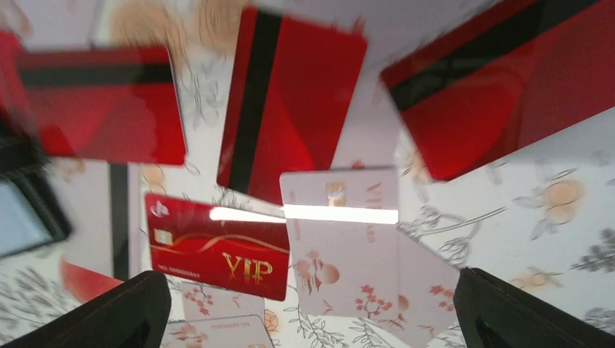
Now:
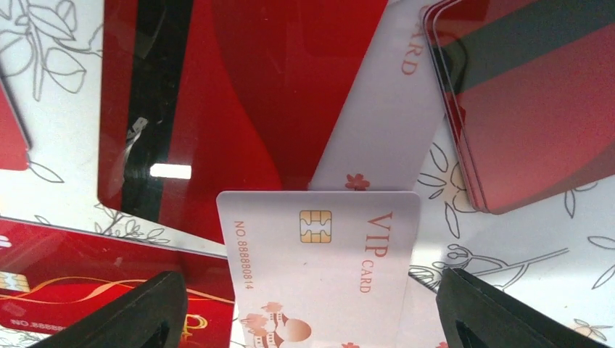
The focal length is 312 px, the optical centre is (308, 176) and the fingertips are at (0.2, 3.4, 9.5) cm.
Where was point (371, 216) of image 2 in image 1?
[368, 185]
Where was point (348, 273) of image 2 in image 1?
[358, 227]
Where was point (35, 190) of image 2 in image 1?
[185, 178]
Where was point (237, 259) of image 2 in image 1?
[291, 218]
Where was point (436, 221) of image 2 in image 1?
[409, 190]
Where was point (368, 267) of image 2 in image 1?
[370, 222]
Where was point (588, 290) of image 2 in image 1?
[528, 241]
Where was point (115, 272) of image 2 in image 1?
[220, 230]
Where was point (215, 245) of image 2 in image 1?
[278, 209]
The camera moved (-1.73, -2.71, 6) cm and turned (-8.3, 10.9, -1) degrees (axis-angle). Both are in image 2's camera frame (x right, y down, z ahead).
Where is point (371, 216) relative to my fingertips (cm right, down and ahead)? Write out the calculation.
Same point in image 1: (368, 185)
Lens distortion: small
With the camera's turn undone = (368, 185) rotated by (8.3, -10.9, 1) degrees = (308, 140)
Parallax in y = 140 - 216 = -76 px
Pixels from centre = 140 - 176 = -36 px
Depth = (focal length * move down - pixels from centre * move ahead) / parallax = (312 * (-2.71) - (-36) * 6) / (-76) = (-845.52 - (-216)) / (-76) = -629.52 / (-76) = 8.3 cm
Right of the camera = (x - centre x) * depth / focal length = (371 - 308) * 8.3 / 312 = 1.7 cm
Down from the camera = (y - centre y) * depth / focal length = (216 - 176) * 8.3 / 312 = 1.1 cm
Offset = (right, down, depth) - fingertips = (1.7, 1.1, 8.3) - (0.2, 3.4, 9.5) = (1.5, -2.3, -1.2) cm
Is that point where the fingertips would close? no
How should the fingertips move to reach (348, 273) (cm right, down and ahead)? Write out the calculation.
Same point in image 1: (358, 227)
Lens distortion: small
With the camera's turn undone = (358, 227) rotated by (8.3, -10.9, 1) degrees = (297, 181)
Parallax in y = 181 - 273 = -92 px
Pixels from centre = 181 - 176 = 5 px
Depth = (focal length * move down - pixels from centre * move ahead) / parallax = (312 * (-2.71) - 5 * 6) / (-92) = (-845.52 - 30) / (-92) = -875.52 / (-92) = 9.5 cm
Right of the camera = (x - centre x) * depth / focal length = (348 - 308) * 9.5 / 312 = 1.2 cm
Down from the camera = (y - centre y) * depth / focal length = (273 - 176) * 9.5 / 312 = 3.0 cm
Offset = (right, down, depth) - fingertips = (1.2, 3.0, 9.5) - (0.2, 3.4, 9.5) = (1.0, -0.4, 0.0) cm
Is that point where the fingertips would close? yes
